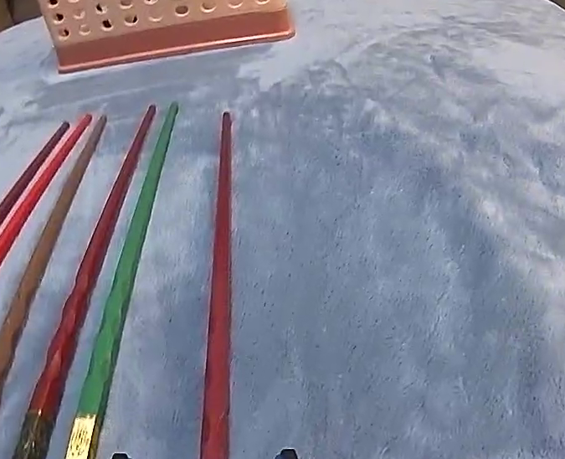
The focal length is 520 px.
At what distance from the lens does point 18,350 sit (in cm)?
16.1

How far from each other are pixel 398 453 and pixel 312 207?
0.11 metres

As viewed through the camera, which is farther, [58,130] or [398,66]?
[398,66]

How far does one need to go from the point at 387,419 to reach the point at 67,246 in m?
0.14

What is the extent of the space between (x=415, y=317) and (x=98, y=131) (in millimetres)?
204

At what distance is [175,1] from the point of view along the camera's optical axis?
13.44 inches

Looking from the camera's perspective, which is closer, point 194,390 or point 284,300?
point 194,390

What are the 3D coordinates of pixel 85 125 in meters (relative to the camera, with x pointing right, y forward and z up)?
(-0.113, 0.288, 0.065)

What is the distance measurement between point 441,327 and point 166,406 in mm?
88

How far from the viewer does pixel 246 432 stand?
13.3 centimetres

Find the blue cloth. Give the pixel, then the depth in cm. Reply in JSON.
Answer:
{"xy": [494, 281], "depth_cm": 16.9}

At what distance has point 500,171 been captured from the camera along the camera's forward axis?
22.0 centimetres

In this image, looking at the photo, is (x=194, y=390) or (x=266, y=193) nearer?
(x=194, y=390)

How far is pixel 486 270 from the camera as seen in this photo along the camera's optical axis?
6.82 inches

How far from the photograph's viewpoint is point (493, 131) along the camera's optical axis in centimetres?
24.7

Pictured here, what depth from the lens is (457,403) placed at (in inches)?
5.32

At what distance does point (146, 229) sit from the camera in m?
0.20

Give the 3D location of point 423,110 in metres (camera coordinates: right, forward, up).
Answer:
(0.075, 0.264, 0.064)
